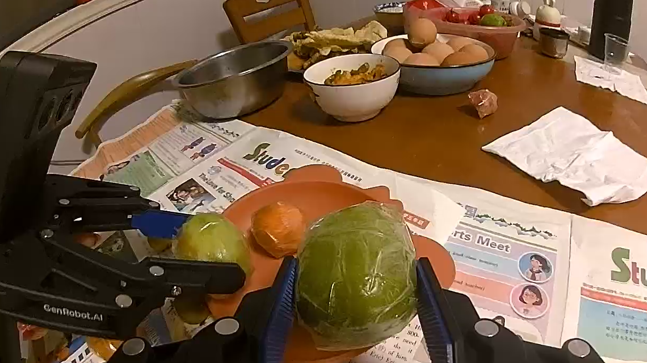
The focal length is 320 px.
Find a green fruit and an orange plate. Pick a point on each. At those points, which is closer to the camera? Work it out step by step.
Green fruit: at (355, 286), depth ≈ 10.3 cm
Orange plate: at (317, 189), depth ≈ 25.3 cm
Depths: 10.3 < 25.3
Closer to the camera: green fruit
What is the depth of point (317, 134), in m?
0.37
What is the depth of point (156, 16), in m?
0.88
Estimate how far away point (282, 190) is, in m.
0.26
